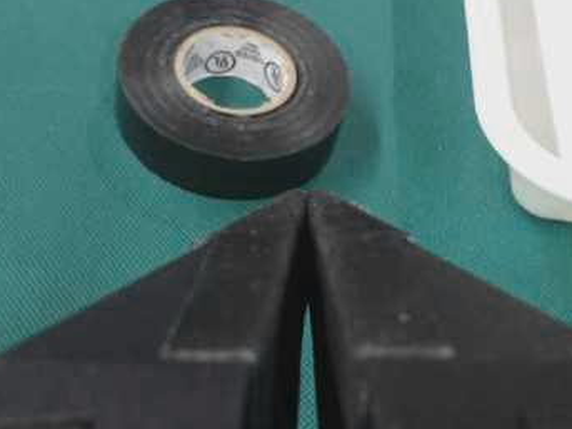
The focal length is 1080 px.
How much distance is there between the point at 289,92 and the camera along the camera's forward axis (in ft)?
1.063

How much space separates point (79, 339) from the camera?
0.100 m

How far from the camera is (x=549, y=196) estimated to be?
1.044 ft

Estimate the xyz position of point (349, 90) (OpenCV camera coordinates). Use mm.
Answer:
(19, -38, 329)

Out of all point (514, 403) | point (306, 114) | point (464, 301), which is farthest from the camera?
point (306, 114)

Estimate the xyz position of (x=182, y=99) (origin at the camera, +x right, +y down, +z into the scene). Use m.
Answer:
(-0.030, -0.033, 0.313)

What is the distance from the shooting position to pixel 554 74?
0.379 m

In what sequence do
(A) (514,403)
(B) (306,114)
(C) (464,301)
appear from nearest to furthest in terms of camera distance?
(A) (514,403) → (C) (464,301) → (B) (306,114)

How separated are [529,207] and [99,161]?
13.0cm

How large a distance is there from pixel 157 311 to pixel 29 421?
2.5cm

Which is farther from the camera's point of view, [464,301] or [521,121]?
[521,121]

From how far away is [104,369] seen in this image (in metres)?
0.094

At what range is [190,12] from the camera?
339mm

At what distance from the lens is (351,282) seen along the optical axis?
115 millimetres

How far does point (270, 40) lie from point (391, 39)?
0.185 feet

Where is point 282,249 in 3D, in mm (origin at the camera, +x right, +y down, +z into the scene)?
(0, 4, 125)

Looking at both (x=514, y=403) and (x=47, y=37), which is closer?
(x=514, y=403)

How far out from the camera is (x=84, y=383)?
0.091 metres

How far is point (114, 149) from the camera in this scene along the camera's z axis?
0.322 metres

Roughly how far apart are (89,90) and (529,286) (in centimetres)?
14.6

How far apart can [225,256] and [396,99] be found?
24.1cm

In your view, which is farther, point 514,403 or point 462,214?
point 462,214
